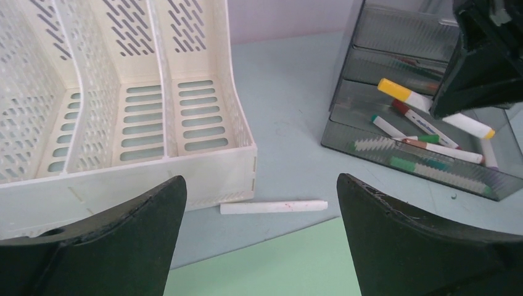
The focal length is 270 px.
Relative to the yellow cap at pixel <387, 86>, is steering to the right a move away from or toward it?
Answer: toward
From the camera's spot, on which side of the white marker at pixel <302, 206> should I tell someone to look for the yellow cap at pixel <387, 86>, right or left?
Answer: right
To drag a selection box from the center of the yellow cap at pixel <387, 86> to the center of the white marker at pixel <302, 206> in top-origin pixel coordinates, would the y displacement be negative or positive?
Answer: positive
